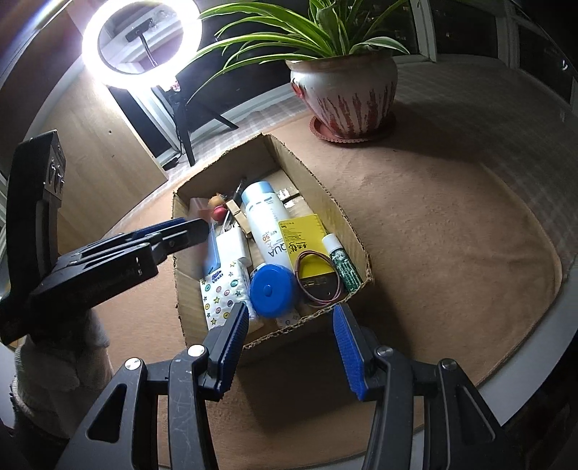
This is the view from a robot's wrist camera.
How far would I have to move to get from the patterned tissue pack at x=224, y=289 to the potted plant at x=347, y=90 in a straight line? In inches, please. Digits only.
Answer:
10.8
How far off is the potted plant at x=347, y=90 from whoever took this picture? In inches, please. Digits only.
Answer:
8.6
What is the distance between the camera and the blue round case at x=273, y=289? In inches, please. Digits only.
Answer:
7.6
